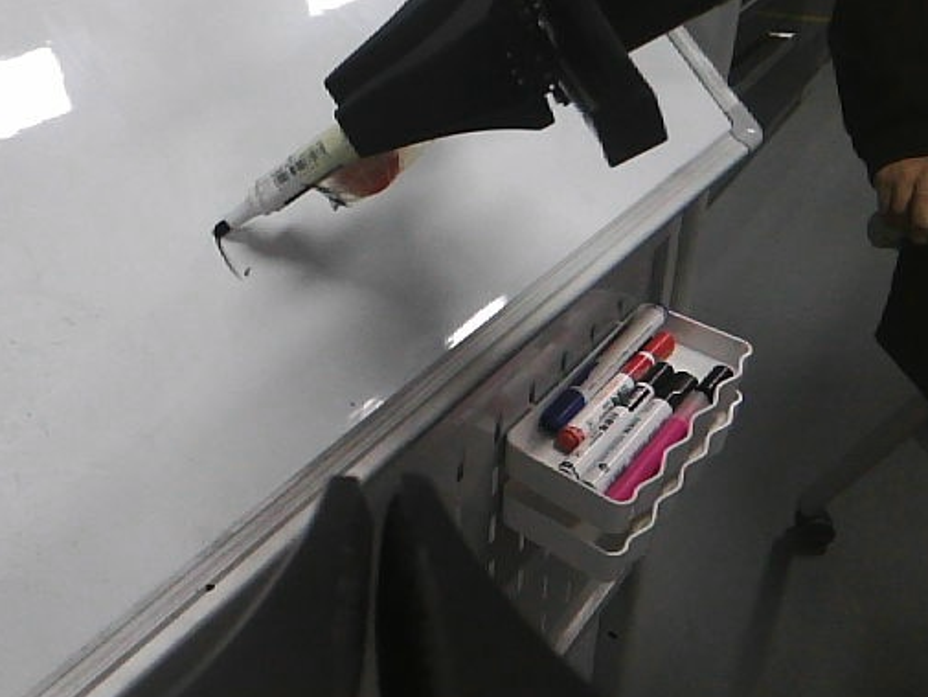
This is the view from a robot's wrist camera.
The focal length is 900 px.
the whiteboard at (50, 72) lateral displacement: 117 millimeters to the left
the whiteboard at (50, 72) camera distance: 339 millimeters
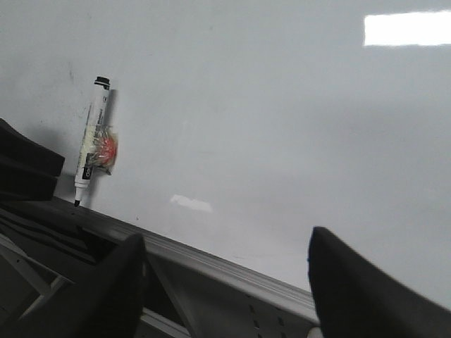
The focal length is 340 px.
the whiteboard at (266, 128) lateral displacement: 35 millimeters to the right
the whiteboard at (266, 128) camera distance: 297 millimeters
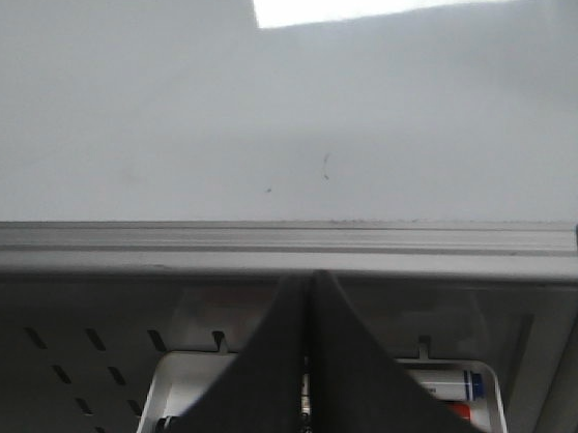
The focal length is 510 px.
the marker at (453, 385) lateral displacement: 85 millimeters to the right
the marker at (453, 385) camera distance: 296 millimeters
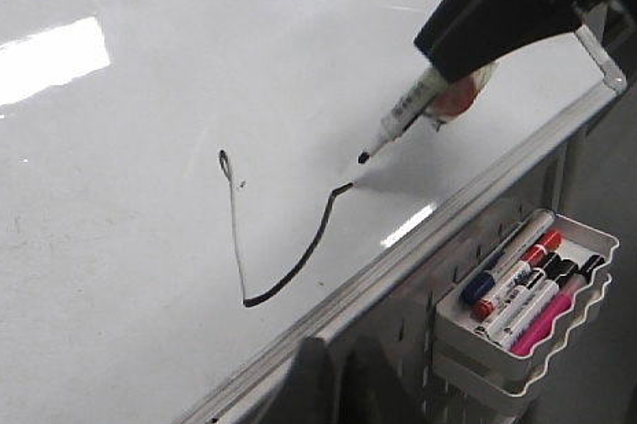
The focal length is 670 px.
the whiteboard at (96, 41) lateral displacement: 117 millimeters to the left
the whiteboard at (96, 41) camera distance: 341 millimeters
